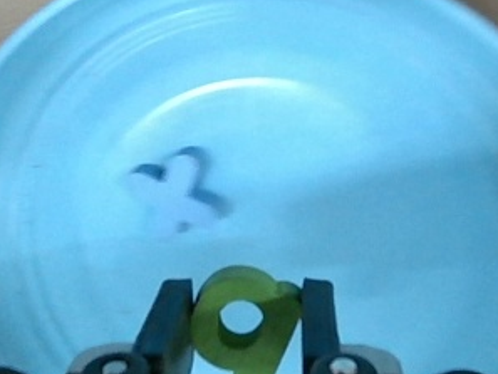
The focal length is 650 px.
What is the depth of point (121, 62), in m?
0.19
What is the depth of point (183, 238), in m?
0.21
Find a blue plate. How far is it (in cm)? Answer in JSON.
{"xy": [448, 123], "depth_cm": 18.4}
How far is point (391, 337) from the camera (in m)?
0.20
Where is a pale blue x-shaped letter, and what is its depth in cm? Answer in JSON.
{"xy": [176, 192], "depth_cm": 19.6}
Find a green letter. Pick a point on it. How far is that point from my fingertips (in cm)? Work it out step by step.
Where the fingertips would meet: at (244, 341), depth ≈ 16.4 cm
Green letter: at (242, 342), depth ≈ 14.9 cm
Forward = object depth − fingertip depth = 14.9 − 16.4 = -1.5 cm
Right of the fingertips ≈ 0.0 cm
Down from the fingertips ≈ -0.6 cm
Straight-line distance = √(forward² + right² + down²) = √((-1.5)² + 0.0² + (-0.6)²) = 1.6 cm
